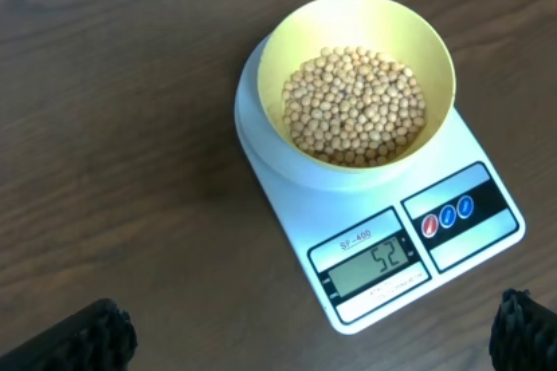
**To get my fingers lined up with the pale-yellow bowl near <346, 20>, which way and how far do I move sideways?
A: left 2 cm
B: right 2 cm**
B

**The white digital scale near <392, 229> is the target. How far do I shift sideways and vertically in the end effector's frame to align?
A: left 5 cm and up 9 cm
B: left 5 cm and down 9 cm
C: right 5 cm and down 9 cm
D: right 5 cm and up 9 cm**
C

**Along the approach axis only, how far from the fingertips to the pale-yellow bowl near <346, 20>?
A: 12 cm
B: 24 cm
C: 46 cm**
B

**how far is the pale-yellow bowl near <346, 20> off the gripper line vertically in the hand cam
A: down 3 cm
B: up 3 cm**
B

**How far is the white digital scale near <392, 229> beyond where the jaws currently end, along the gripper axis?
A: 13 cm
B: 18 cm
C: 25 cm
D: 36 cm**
B

